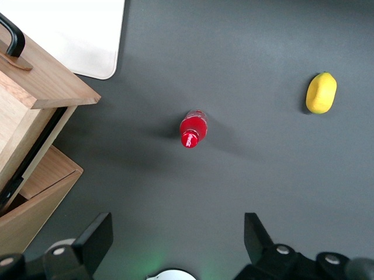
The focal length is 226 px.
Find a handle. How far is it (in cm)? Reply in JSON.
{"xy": [14, 38], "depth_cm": 26.7}
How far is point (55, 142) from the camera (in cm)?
59.4
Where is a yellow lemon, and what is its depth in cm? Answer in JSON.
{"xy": [321, 93], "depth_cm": 45.2}
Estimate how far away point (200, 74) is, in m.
0.513
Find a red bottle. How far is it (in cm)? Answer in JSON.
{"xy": [192, 129], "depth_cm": 38.2}
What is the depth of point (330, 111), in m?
0.508
